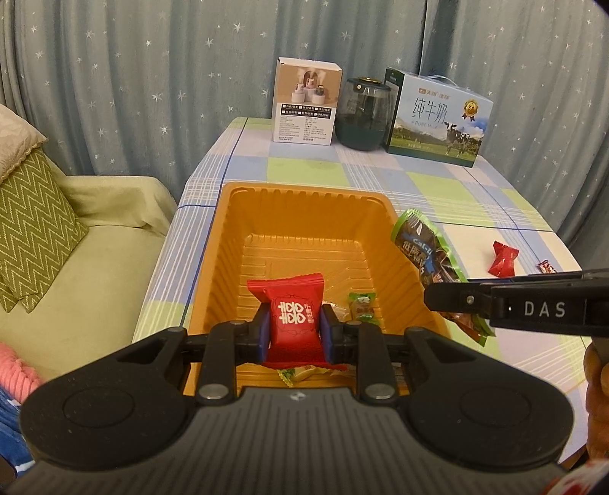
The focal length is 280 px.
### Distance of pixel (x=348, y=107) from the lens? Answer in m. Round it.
about 0.58 m

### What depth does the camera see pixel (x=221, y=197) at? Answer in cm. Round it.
about 32 cm

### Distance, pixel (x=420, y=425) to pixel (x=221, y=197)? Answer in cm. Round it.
about 31 cm

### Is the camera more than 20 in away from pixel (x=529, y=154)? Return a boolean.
true

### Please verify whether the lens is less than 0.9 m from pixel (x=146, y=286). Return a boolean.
true

